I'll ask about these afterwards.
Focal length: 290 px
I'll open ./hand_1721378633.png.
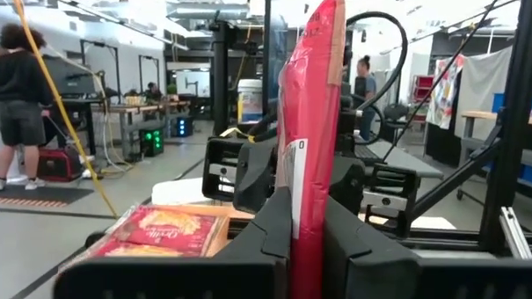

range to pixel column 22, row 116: 3.16 m
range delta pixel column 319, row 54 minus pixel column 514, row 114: -0.42 m
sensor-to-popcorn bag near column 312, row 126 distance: 0.08 m
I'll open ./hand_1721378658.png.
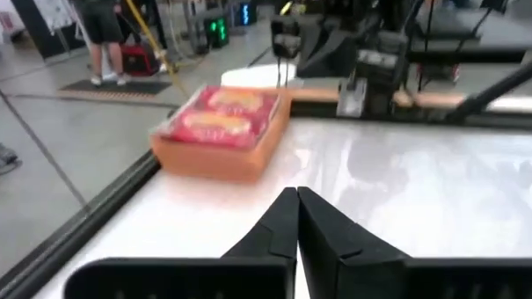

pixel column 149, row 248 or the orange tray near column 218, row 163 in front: Pixel column 149, row 248
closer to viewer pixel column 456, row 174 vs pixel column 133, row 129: Pixel column 456, row 174
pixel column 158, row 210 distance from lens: 0.41 m
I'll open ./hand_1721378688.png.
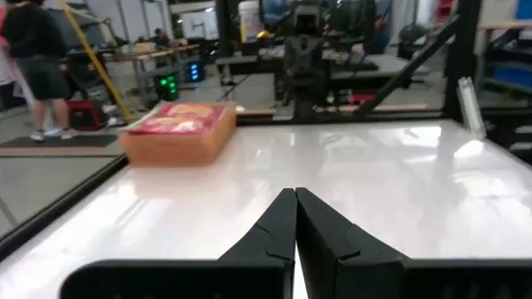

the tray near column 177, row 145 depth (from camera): 0.54 m
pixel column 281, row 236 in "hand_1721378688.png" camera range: 0.07 m
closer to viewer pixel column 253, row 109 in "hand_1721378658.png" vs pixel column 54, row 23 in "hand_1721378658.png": Pixel column 253, row 109 in "hand_1721378658.png"
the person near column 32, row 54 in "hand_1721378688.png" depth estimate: 3.27 m
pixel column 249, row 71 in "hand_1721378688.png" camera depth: 1.10 m
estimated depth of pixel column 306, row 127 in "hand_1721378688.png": 0.72 m
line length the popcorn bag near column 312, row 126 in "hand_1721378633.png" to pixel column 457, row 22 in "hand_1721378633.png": 6.08 m
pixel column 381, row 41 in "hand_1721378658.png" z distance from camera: 0.34 m
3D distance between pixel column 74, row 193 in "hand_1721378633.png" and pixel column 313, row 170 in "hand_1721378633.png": 3.76 m
